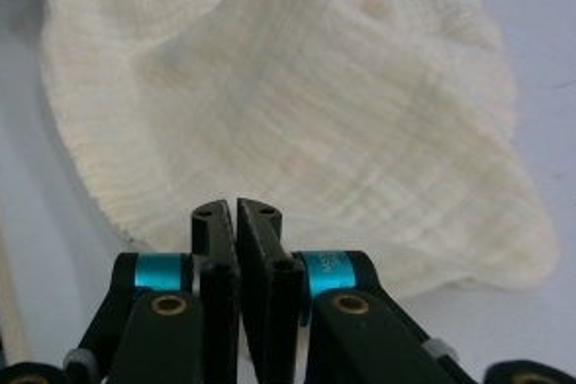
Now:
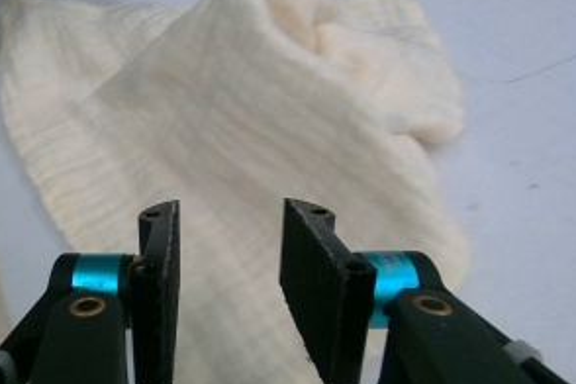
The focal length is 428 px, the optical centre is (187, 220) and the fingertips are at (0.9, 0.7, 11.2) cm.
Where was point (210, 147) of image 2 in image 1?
[257, 124]
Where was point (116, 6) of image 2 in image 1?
out of view
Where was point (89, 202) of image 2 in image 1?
[125, 181]
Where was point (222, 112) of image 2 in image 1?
[273, 85]
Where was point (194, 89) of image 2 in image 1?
[242, 63]
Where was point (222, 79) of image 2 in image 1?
[276, 49]
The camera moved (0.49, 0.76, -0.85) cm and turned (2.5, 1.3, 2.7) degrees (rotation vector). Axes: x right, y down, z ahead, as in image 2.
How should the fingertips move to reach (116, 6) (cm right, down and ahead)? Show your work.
In image 1: out of view, so can't triangulate
Estimated depth: about 28.1 cm
Right of the camera: about -4.7 cm
Down from the camera: about -14.2 cm
From the fingertips = (right, down, depth) - fingertips = (-4.7, -14.2, 28.1) - (0.9, 0.7, 11.2) = (-5.6, -14.9, 16.9) cm
Between the fingers? no
